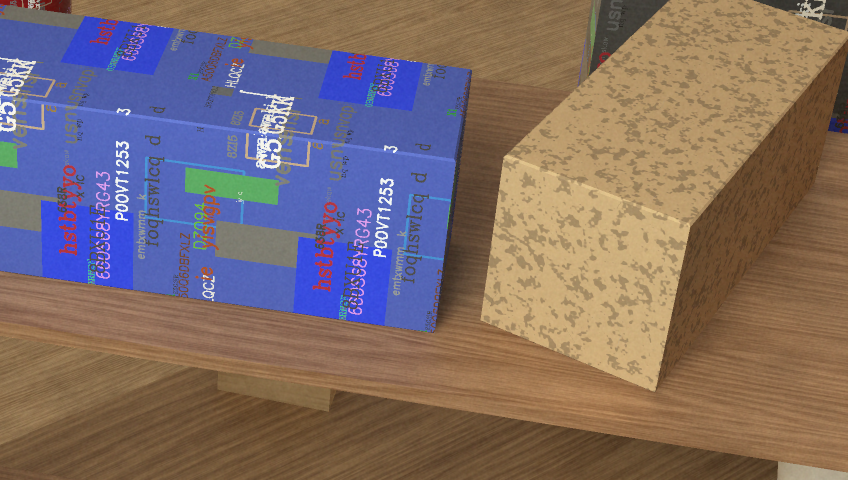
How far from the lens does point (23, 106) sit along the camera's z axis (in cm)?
67.4

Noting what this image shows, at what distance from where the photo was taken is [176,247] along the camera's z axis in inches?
27.61

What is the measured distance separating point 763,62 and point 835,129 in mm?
288

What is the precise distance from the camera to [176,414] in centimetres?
110.2

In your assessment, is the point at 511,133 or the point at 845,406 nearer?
the point at 845,406

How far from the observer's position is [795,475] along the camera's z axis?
3.392 feet

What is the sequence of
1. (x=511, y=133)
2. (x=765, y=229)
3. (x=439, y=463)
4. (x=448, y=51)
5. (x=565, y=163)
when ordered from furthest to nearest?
(x=448, y=51) → (x=439, y=463) → (x=511, y=133) → (x=765, y=229) → (x=565, y=163)

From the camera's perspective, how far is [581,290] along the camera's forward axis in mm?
689

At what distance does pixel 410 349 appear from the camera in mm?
702

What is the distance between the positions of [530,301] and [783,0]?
347 millimetres

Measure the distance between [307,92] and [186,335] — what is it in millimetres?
98

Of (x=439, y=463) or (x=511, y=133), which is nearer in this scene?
(x=511, y=133)

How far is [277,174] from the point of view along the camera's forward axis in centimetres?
67.9

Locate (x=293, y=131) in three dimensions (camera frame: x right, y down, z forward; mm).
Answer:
(-45, -38, 672)

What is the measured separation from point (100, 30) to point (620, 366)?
0.749ft

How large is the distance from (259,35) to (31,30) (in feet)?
7.693

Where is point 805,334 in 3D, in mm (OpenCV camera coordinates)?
(145, 36, 733)

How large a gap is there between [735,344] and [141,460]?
447mm

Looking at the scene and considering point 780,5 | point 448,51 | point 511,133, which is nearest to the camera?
point 511,133

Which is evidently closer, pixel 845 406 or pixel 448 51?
pixel 845 406

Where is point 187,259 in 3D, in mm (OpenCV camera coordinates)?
(-86, 7, 704)

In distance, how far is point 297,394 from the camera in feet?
3.654

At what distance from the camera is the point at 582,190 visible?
0.668 meters
